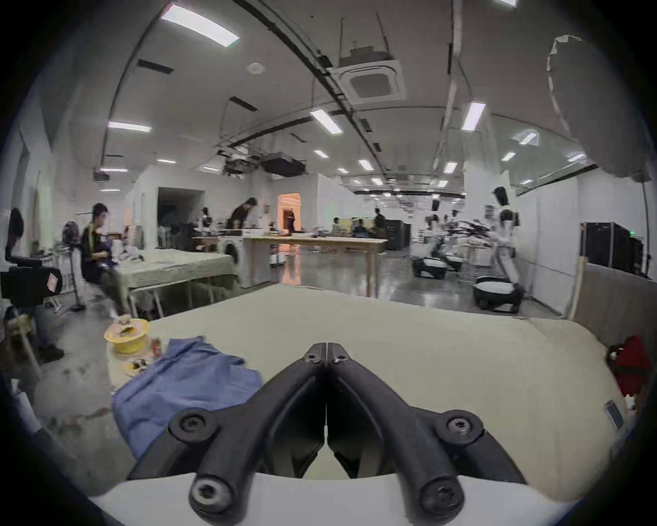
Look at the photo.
Input: What's the 3D distance pixel (x=471, y=216) to pixel (x=218, y=109)? No need to be exact. Answer in a sentence.
Output: Taking depth into account, pixel (x=471, y=216) and pixel (x=218, y=109) are 8.6 meters apart.
Input: which of pixel (x=230, y=263) and pixel (x=212, y=206) does the camera see from farther away
Answer in a sentence.
Output: Seen from the camera, of pixel (x=230, y=263) and pixel (x=212, y=206) the further one is pixel (x=212, y=206).
Input: What's the distance from my viewpoint to pixel (x=471, y=216)? No need to be exact. Answer in a sentence.
Output: Seen from the camera, pixel (x=471, y=216) lies at a depth of 4.5 meters.
Input: From the camera, how far is pixel (x=190, y=186)? No need to be exact. Tell me briefly.
Output: Looking through the camera, pixel (x=190, y=186) is about 5.4 meters away.
Input: camera to pixel (x=229, y=367) distance pls
No need to be exact. Tell me briefly.
Output: The camera's distance to pixel (x=229, y=367) comes out to 0.4 meters.
